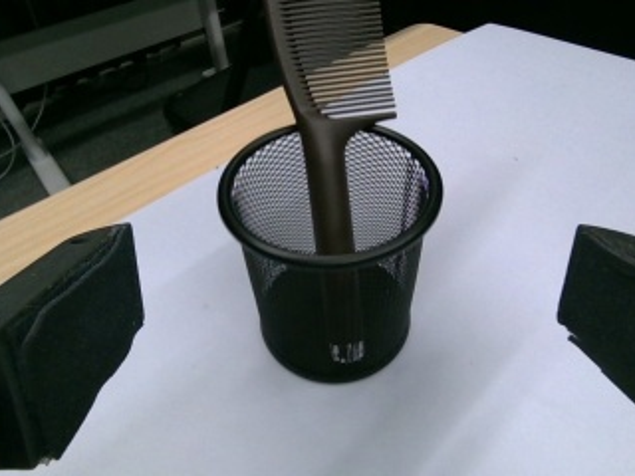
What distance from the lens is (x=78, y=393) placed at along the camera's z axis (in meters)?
0.071

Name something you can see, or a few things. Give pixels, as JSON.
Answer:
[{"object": "mesh cup", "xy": [330, 258]}]

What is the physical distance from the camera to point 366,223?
0.236m

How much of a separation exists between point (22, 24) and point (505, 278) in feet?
6.046

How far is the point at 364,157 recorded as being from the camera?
207 mm

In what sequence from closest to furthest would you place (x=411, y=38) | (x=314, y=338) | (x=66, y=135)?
(x=314, y=338) → (x=411, y=38) → (x=66, y=135)

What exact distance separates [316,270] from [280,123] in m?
0.296

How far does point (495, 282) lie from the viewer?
0.838 feet

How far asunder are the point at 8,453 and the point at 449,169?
31.6cm

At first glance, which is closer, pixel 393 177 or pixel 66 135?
pixel 393 177

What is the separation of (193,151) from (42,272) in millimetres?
346

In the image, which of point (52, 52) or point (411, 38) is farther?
point (52, 52)

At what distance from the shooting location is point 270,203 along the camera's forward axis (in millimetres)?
209

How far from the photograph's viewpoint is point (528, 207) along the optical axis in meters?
0.297

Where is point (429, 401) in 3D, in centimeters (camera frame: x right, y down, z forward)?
(5.5, 8.0, 20.9)

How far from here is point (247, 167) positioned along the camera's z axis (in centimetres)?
19.2

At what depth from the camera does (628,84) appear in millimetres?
405

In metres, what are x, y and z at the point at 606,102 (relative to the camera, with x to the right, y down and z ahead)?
(0.262, -0.123, 0.386)
